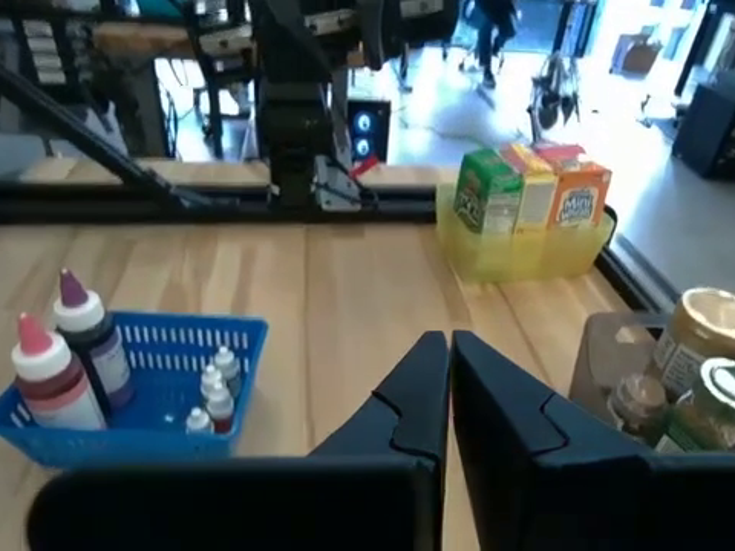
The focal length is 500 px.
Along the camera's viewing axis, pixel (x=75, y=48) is 1515 mm out.
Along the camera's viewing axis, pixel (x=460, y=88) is 4128 mm out.
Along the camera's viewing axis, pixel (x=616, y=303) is 535 mm out.
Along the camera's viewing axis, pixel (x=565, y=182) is 511 mm out.
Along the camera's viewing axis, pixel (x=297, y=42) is 315 mm out.
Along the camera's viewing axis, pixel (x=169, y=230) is 615 mm out.
